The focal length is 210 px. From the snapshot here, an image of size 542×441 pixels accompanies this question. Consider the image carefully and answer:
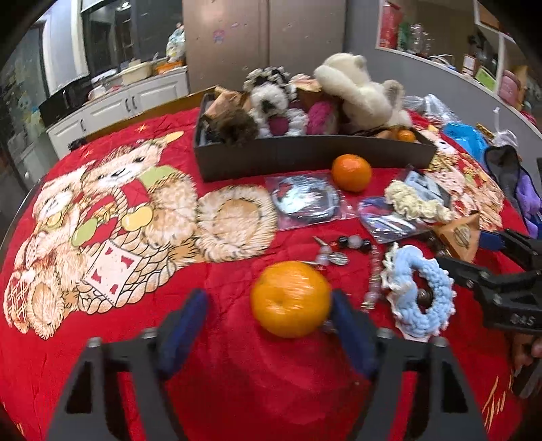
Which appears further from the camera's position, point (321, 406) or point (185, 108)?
point (185, 108)

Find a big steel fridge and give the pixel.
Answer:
[264,44]

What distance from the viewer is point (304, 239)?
0.149m

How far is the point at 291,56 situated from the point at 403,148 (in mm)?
1093

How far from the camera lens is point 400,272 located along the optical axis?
0.342ft

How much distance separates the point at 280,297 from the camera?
0.095 metres

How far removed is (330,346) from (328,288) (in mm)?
35

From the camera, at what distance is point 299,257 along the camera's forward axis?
13.9 centimetres

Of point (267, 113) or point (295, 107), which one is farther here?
point (295, 107)

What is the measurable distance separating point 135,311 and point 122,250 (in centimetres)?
5.6

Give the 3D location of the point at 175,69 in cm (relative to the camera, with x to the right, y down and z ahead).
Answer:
(-66.1, -120.1, 105.2)

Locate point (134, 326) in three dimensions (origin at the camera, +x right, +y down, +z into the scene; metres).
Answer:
(-0.083, 0.058, 0.103)

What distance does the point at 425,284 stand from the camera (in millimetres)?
117

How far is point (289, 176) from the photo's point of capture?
188mm

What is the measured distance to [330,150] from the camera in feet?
0.612

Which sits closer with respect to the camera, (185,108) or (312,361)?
(312,361)

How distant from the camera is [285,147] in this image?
176 millimetres

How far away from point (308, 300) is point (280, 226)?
0.242ft
